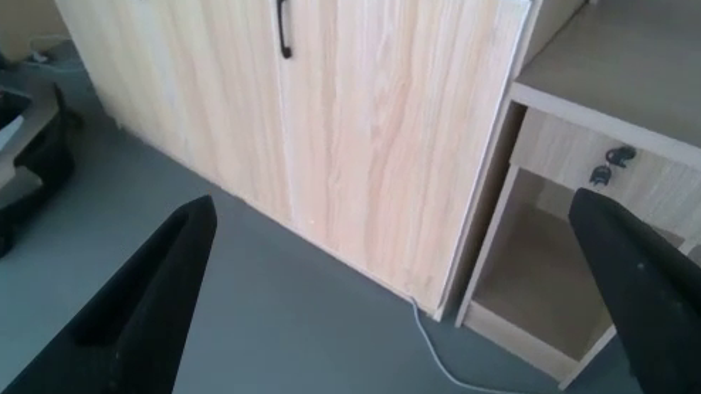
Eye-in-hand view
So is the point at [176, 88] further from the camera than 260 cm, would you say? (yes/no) no
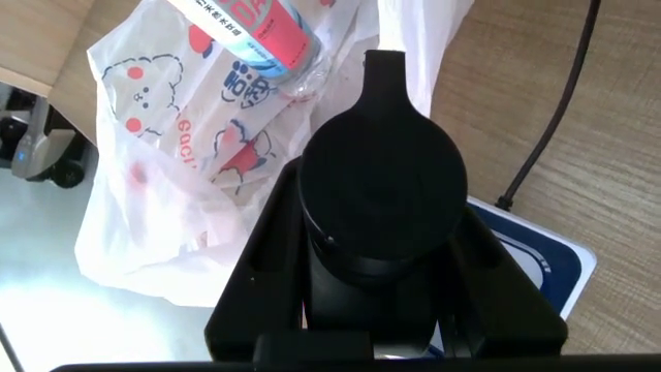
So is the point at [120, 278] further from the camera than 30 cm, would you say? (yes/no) no
